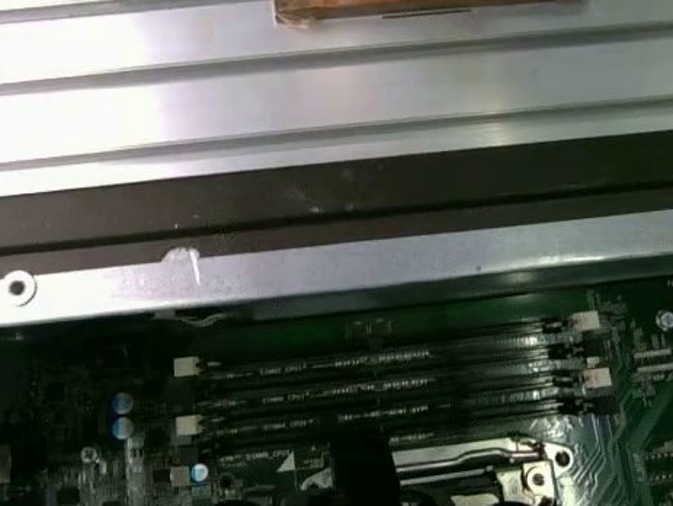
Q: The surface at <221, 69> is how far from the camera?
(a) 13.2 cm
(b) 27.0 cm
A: b
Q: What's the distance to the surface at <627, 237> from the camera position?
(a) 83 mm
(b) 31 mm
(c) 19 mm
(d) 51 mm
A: a
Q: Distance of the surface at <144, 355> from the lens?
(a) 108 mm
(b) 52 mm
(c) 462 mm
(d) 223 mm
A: d
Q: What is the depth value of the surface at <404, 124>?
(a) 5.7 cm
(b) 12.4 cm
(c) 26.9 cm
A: c
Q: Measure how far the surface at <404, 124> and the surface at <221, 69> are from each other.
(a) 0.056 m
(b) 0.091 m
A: b
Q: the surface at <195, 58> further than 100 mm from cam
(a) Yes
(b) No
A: a
